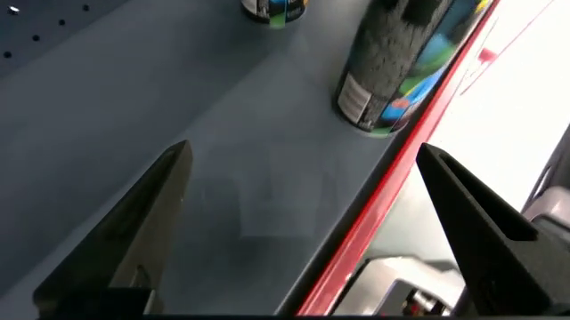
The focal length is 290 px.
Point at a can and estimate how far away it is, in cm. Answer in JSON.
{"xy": [414, 31], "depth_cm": 15.2}
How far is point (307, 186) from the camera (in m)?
0.21
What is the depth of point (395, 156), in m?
0.23
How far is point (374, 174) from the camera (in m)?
0.22
